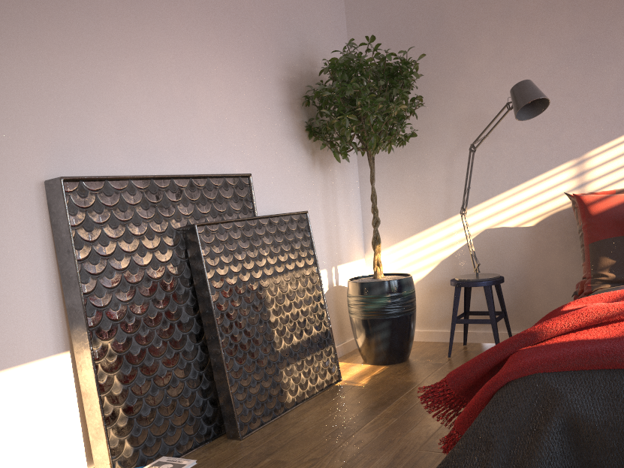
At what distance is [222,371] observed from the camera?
9.91 feet

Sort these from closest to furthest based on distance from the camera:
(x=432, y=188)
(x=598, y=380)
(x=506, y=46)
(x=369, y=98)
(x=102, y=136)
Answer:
(x=598, y=380) → (x=102, y=136) → (x=369, y=98) → (x=506, y=46) → (x=432, y=188)

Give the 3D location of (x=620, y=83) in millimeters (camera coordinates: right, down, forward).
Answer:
(1809, -880, 4021)

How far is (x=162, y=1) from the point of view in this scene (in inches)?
126

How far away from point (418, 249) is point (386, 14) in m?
1.62

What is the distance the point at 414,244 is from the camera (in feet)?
15.5

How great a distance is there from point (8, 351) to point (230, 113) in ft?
5.82

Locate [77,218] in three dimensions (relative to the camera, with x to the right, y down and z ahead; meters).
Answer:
(-0.90, -0.06, 2.55)

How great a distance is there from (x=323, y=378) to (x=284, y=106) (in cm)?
164

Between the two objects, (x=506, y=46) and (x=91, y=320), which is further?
(x=506, y=46)

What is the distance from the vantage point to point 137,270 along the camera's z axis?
2.79 meters

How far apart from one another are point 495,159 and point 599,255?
116 centimetres

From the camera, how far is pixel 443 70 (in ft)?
14.9

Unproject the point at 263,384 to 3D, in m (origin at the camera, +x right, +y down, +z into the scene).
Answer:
(-0.24, 0.74, 3.25)

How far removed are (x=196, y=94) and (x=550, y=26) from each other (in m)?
2.26

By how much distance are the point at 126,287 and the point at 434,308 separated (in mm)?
2586

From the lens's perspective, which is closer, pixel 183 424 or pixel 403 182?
pixel 183 424

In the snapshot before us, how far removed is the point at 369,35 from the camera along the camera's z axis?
15.7 ft

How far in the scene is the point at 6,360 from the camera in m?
2.34

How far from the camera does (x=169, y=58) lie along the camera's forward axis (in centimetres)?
320

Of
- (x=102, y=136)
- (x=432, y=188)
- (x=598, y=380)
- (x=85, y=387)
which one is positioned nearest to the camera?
(x=598, y=380)

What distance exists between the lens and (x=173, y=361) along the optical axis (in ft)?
9.52

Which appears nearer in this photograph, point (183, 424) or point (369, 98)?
point (183, 424)
